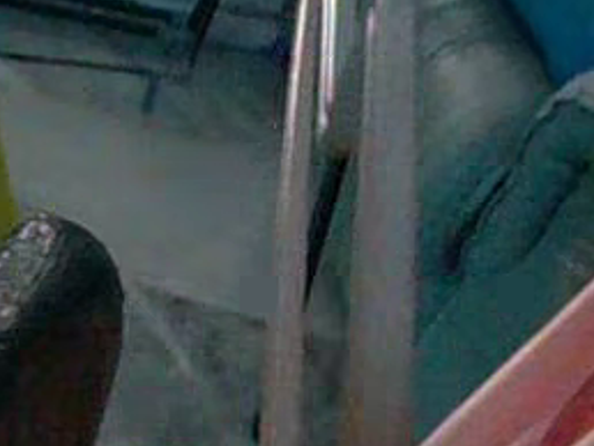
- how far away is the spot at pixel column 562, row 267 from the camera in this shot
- Seen from the camera, the spot at pixel column 562, row 267 lies at a depth of 30.4 inches.
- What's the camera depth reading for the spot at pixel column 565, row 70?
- Along the camera's viewing axis, the spot at pixel column 565, row 70 is 32.7 inches out.
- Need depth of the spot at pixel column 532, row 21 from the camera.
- The z-distance from the camera to the spot at pixel column 532, row 21 is 34.7 inches.
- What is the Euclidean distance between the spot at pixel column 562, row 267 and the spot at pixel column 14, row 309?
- The actual distance between the spot at pixel column 562, row 267 and the spot at pixel column 14, row 309 is close to 29.0 inches.
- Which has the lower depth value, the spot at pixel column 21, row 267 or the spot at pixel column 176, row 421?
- Of the spot at pixel column 176, row 421 and the spot at pixel column 21, row 267, the one nearer the lens is the spot at pixel column 21, row 267.
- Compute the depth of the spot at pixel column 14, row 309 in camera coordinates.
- The depth at the spot at pixel column 14, row 309 is 3.1 inches.
